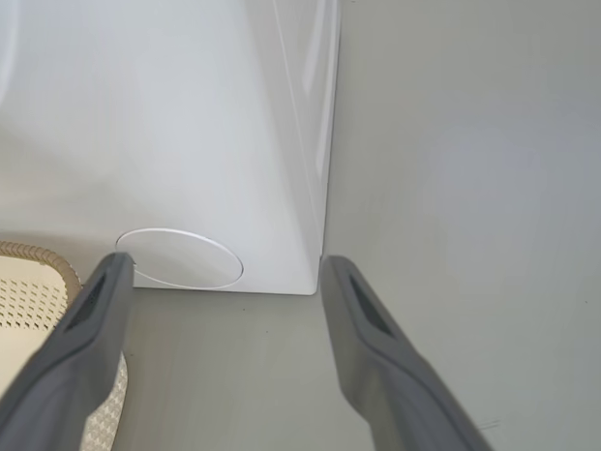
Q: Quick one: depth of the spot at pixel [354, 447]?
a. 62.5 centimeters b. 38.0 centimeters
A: b. 38.0 centimeters
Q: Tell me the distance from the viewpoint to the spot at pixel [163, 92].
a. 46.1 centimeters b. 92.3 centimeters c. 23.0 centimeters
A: c. 23.0 centimeters
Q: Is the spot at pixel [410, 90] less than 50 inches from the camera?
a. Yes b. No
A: a. Yes
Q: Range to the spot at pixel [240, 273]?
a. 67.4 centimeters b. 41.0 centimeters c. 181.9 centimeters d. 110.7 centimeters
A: b. 41.0 centimeters
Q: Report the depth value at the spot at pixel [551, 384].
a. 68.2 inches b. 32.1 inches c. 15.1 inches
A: c. 15.1 inches
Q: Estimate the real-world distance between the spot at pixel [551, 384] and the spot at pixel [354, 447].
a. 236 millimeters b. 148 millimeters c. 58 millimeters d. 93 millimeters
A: b. 148 millimeters
